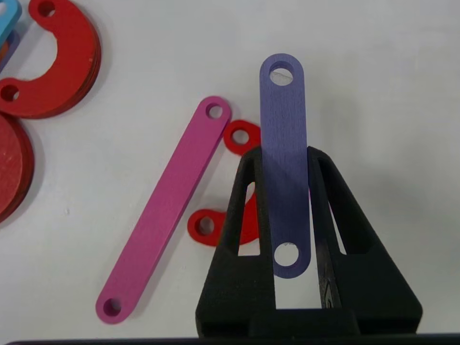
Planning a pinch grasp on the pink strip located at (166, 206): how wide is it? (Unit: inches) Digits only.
0.8
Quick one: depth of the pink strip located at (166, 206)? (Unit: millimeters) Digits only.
163
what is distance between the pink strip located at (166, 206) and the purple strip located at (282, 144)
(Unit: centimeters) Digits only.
7.8
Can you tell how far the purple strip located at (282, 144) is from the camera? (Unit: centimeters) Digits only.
12.0
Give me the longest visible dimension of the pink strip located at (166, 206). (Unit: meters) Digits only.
0.130
